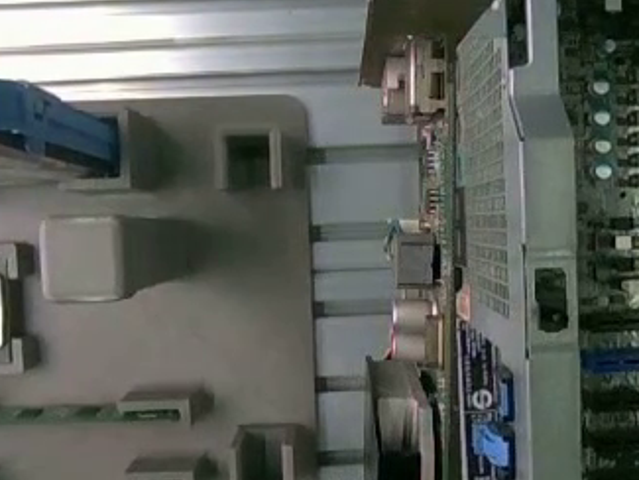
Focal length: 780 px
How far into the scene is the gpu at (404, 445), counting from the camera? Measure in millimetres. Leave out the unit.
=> 141
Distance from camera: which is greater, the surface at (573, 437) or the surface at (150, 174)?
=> surface at (150, 174)
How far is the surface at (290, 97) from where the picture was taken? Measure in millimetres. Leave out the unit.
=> 406
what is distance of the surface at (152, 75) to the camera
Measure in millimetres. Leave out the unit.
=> 411
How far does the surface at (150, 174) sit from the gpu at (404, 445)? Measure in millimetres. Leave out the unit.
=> 282
